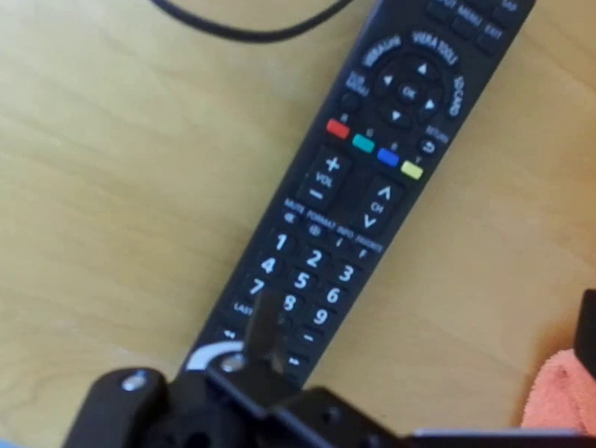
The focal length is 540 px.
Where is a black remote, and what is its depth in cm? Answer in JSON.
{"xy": [437, 36], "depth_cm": 18.7}
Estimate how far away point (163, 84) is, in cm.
20.7
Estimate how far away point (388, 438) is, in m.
0.086
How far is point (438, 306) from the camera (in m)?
0.253
